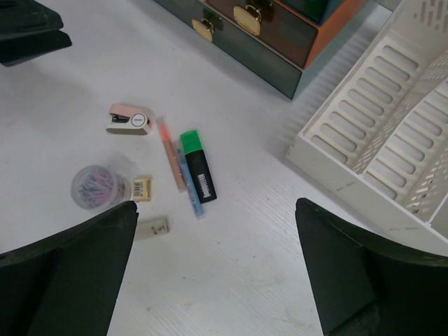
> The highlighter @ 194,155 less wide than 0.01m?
No
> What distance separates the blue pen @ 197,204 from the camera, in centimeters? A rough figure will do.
About 38cm
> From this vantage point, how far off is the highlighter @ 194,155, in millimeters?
About 389mm
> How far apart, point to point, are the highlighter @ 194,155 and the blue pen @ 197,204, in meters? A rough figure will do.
About 0.07m
